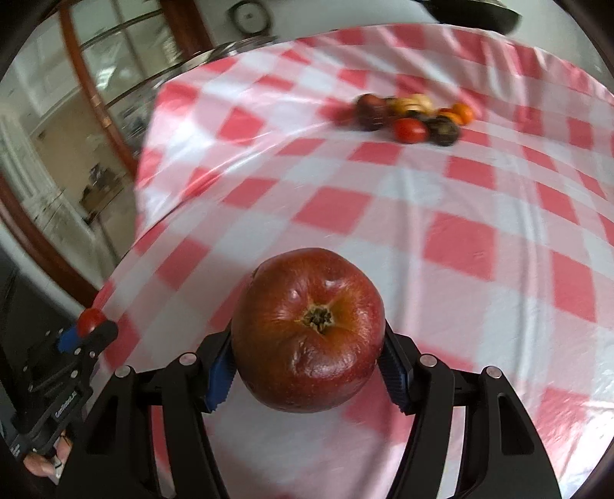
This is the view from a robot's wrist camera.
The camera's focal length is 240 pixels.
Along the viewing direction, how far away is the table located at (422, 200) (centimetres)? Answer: 18.2 centimetres
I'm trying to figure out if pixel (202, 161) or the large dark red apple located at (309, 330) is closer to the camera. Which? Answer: The large dark red apple located at (309, 330)
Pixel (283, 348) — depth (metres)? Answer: 0.067 metres
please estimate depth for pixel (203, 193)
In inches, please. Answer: 11.6 inches
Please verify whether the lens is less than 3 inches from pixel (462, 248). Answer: Nope
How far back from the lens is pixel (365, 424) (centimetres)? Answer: 9.3 centimetres
